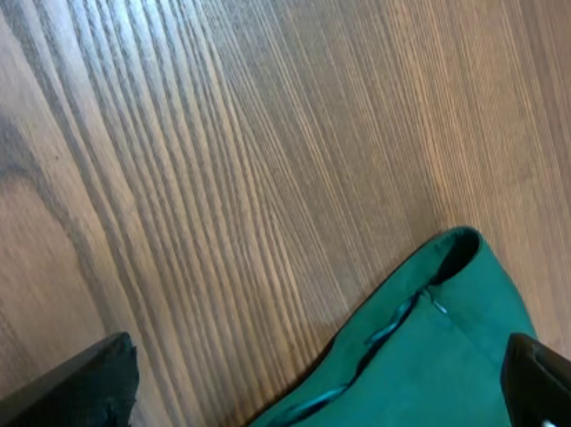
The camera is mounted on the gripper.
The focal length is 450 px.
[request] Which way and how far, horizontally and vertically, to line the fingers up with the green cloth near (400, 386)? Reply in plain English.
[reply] Move the gripper 55 millimetres to the right and 185 millimetres down.
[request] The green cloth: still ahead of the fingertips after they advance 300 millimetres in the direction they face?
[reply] No
